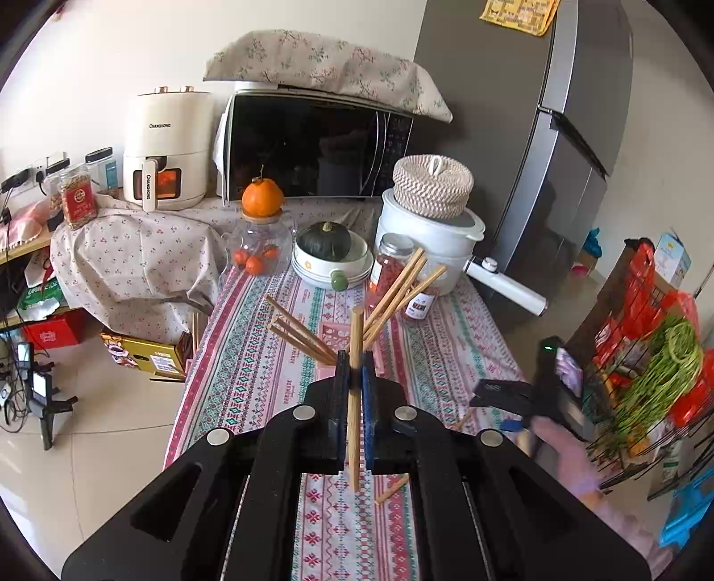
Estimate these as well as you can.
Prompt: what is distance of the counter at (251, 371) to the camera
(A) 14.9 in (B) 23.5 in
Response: A

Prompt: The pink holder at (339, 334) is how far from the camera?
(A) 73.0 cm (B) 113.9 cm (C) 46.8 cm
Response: C

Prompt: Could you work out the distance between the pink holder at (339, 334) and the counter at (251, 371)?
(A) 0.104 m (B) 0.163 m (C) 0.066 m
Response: B

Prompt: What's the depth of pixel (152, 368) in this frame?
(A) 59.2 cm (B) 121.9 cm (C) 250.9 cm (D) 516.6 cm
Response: A

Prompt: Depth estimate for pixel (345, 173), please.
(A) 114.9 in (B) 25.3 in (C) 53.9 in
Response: B

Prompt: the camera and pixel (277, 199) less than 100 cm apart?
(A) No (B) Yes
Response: B

